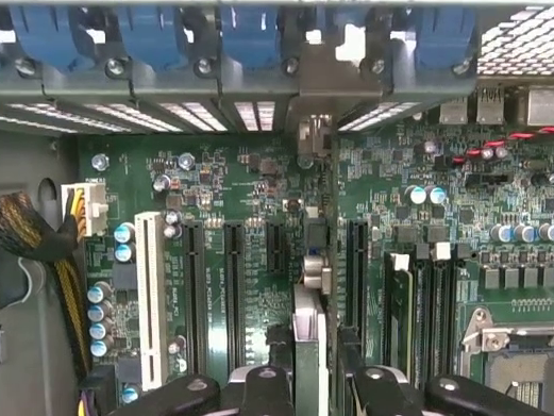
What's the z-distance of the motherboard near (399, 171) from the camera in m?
0.209 m.
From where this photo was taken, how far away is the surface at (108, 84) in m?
0.098 m.
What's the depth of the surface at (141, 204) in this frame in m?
0.208 m.
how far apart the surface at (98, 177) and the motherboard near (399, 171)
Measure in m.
0.149 m.
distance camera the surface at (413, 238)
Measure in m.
0.208 m.
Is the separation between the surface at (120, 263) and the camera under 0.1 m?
No.
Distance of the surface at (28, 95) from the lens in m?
0.100 m.
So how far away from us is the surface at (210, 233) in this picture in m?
0.210 m.
